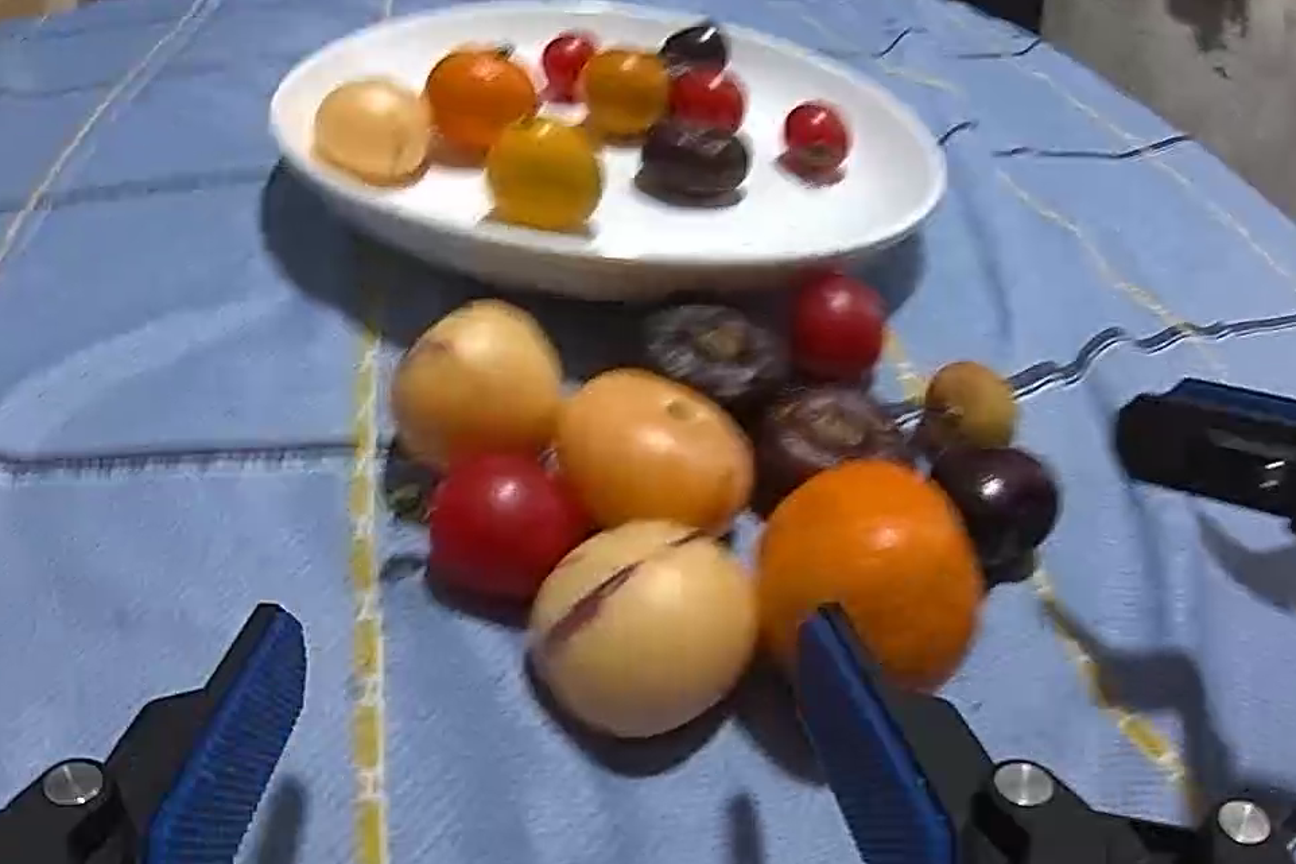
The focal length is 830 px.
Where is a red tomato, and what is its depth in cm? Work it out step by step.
Pixel: (500, 526)
Edge pixels: (444, 586), (548, 469)
Size in pixels = √((548 − 444)² + (586 − 469)²) = 157 px
Physical size ≈ 3.1 cm
Depth = focal length × physical size / size in pixels = 830 × 3.1 / 157 = 16.4 cm
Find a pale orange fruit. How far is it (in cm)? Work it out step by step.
Pixel: (650, 449)
Edge pixels: (551, 444), (753, 456)
Size in pixels = √((753 − 551)² + (456 − 444)²) = 202 px
Physical size ≈ 4.2 cm
Depth = focal length × physical size / size in pixels = 830 × 4.2 / 202 = 17.3 cm
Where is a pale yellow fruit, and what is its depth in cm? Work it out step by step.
Pixel: (643, 624)
Edge pixels: (552, 698), (737, 556)
Size in pixels = √((737 − 552)² + (698 − 556)²) = 233 px
Physical size ≈ 4.1 cm
Depth = focal length × physical size / size in pixels = 830 × 4.1 / 233 = 14.6 cm
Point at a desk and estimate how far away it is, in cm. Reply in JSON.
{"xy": [19, 464], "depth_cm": 19.1}
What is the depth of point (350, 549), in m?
0.18
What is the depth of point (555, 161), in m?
0.25
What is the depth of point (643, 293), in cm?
22.2
